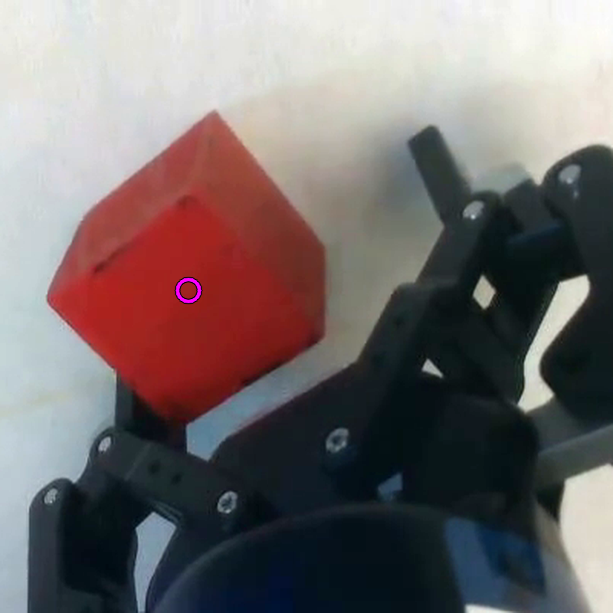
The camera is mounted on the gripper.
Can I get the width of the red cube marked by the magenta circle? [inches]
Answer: 2.6
